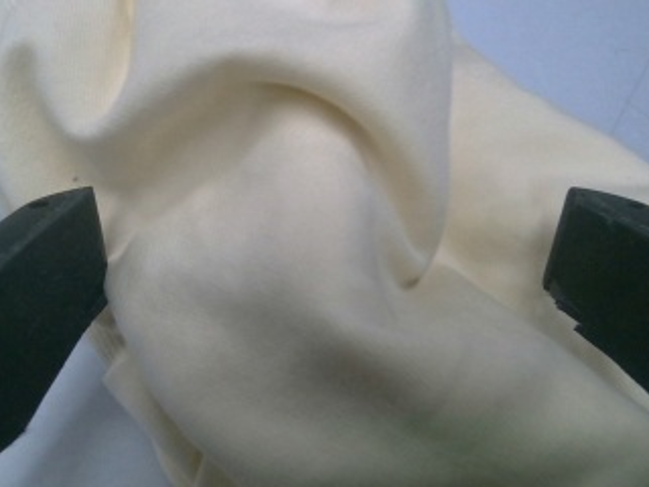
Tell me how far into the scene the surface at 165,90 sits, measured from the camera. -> Around 0.075 metres.
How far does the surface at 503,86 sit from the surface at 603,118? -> Close to 0.098 metres.
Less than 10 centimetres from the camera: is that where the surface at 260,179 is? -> Yes
